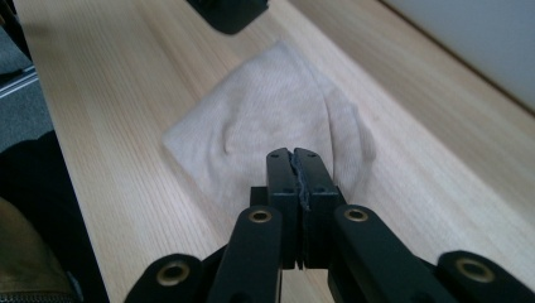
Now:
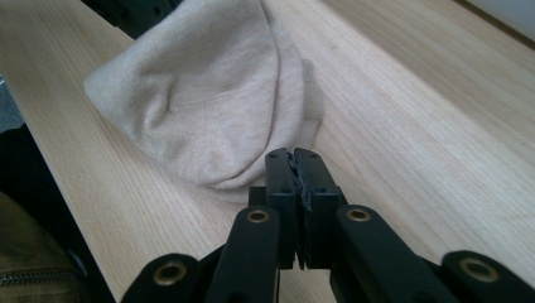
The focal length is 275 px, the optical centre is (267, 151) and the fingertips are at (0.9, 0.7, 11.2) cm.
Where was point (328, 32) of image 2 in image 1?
[371, 102]
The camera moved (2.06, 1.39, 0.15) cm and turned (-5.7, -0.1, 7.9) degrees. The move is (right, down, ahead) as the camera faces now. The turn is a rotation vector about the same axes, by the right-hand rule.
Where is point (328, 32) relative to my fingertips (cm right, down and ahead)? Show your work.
Same point in image 1: (371, 102)
Lens distortion: small
Corrected for the turn = (371, 102) rotated by (5.7, 0.1, -7.9) degrees = (364, 59)
Parallax in x = 364 - 328 = 36 px
Pixels from centre = 364 - 267 = 97 px
Depth = (focal length * move right - pixels from centre * move ahead) / parallax = (275 * 2.06 - 97 * 0.15) / 36 = (566.5 - 14.55) / 36 = 551.95 / 36 = 15.3 cm
Right of the camera = (x - centre x) * depth / focal length = (328 - 267) * 15.3 / 275 = 3.4 cm
Down from the camera = (y - centre y) * depth / focal length = (32 - 151) * 15.3 / 275 = -6.6 cm
Offset = (right, down, depth) - fingertips = (3.4, -6.6, 15.3) - (0.9, 0.7, 11.2) = (2.5, -7.3, 4.1) cm
Would closing now pinch that exact spot? no
